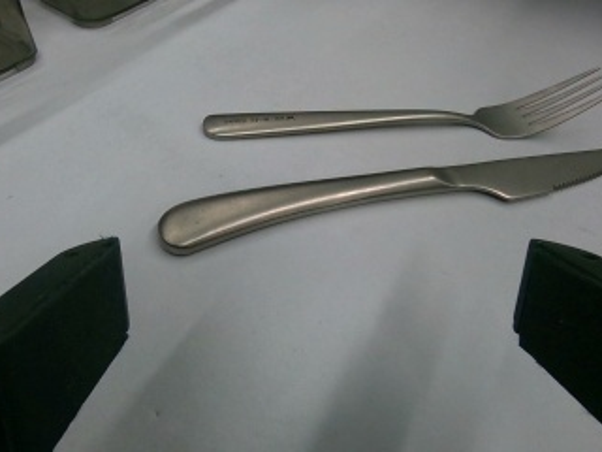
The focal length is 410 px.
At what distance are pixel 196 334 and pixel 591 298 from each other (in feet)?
0.315

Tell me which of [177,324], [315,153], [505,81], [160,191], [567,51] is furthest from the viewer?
[567,51]

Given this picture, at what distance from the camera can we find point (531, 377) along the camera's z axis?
13.2 centimetres

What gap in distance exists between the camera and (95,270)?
7.4cm

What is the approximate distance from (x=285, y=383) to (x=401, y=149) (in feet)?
0.377

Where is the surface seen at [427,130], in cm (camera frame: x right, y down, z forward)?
(5.9, -4.5, 19.5)

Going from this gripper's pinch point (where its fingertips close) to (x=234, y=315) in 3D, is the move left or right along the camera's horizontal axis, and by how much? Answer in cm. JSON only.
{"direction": "left", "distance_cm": 2.5}

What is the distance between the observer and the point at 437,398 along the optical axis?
12.2 cm

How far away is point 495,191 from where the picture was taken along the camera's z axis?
0.176 metres

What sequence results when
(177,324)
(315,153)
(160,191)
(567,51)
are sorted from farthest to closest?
(567,51) > (315,153) > (160,191) > (177,324)

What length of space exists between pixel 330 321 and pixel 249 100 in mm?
108

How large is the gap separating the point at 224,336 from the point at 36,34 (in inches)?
6.76

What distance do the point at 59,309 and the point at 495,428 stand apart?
12.0 centimetres

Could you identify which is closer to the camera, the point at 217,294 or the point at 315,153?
the point at 217,294

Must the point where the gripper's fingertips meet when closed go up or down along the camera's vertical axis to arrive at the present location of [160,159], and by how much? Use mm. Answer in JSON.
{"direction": "up", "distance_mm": 33}

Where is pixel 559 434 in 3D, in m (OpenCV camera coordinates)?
(0.076, 0.062, 0.123)

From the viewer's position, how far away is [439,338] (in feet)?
0.439

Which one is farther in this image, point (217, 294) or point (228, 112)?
point (228, 112)

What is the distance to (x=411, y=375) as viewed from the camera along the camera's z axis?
0.125 m

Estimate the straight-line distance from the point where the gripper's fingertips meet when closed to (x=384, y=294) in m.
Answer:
0.038

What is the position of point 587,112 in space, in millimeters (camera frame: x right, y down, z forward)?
(158, -63, 231)

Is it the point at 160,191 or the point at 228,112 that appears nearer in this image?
the point at 160,191

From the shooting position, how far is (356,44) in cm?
23.0

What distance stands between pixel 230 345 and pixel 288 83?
0.429ft

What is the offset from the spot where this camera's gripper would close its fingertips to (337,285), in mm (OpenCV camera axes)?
(7, 12, 24)

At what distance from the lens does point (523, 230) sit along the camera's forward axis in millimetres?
168

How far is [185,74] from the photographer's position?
188 millimetres
